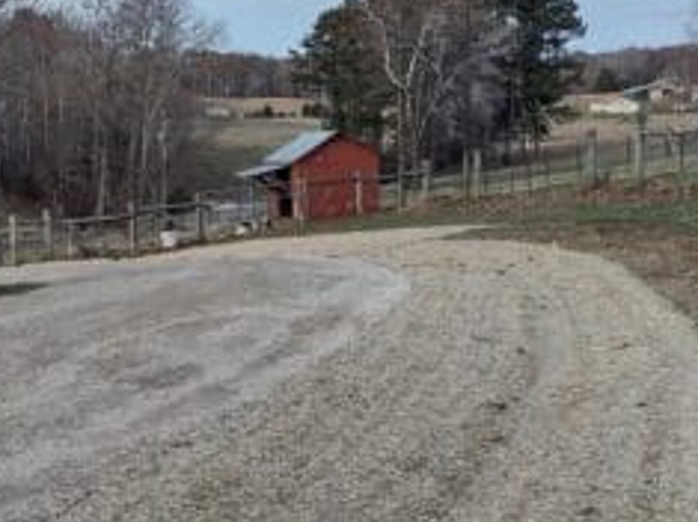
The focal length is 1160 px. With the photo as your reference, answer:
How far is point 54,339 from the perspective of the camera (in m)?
10.3

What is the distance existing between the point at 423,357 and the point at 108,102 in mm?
61520

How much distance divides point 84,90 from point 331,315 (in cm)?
6008

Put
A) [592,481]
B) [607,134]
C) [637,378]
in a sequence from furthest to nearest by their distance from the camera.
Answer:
[607,134]
[637,378]
[592,481]

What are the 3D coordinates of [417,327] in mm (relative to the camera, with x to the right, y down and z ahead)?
(575, 591, 10488)

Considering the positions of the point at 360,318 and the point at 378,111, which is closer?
the point at 360,318

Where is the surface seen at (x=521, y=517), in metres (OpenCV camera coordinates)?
(0.77, 1.17, 5.47)

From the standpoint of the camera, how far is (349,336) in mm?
10107

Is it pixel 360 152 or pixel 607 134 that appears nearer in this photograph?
pixel 360 152

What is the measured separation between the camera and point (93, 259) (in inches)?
1393

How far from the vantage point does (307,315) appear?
11.5 m

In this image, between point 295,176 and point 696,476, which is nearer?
point 696,476

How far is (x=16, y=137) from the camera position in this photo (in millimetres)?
72349

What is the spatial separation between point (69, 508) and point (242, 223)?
3802 centimetres

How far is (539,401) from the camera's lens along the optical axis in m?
7.78

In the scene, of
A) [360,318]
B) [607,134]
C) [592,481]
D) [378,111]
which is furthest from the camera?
[607,134]

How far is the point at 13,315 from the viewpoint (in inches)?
500

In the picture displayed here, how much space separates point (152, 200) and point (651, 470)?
64159 mm

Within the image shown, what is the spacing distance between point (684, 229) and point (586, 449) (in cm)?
1267

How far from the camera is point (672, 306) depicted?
1188 centimetres

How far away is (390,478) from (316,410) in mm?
1470

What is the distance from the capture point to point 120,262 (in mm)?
30606

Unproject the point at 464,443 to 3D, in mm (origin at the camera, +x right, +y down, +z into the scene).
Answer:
(633, 1029, 6730)
